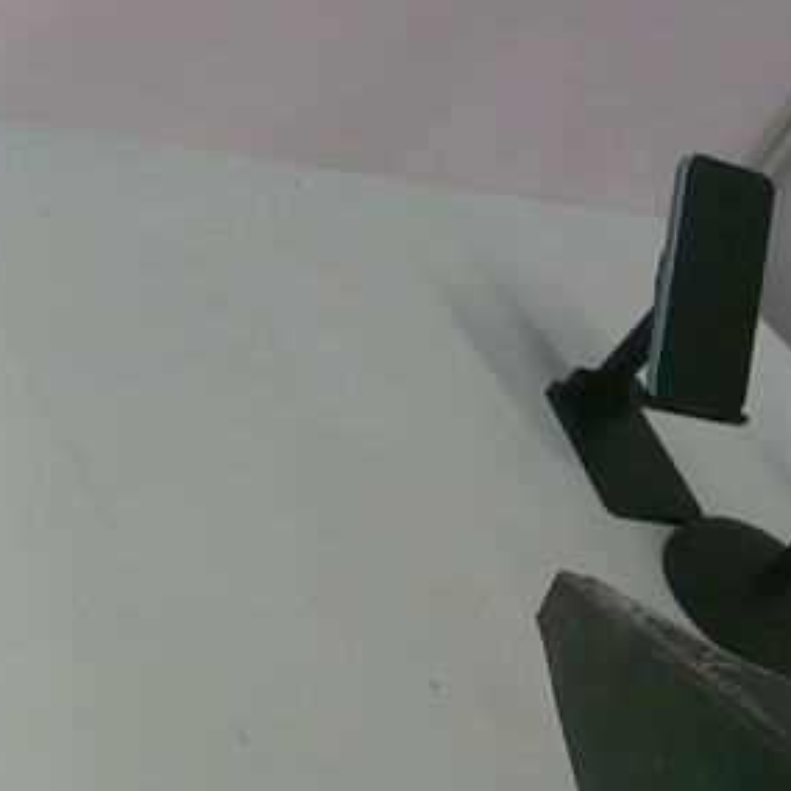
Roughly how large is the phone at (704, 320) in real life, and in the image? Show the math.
Real size ≈ 14.8 cm
Opposite edges: (692, 414), (726, 163)
Apparent size = √((726 - 692)² + (414 - 163)²) = 253 px
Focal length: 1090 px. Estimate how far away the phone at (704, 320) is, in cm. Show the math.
Depth = focal length × real size / apparent size = 1090 × 14.8 / 253 = 63.8 cm
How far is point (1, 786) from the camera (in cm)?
38.8
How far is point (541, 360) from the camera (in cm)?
74.6
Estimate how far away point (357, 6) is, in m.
0.753
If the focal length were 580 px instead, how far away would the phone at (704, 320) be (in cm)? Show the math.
Depth = focal length × real size / apparent size = 580 × 14.8 / 253 = 33.9 cm
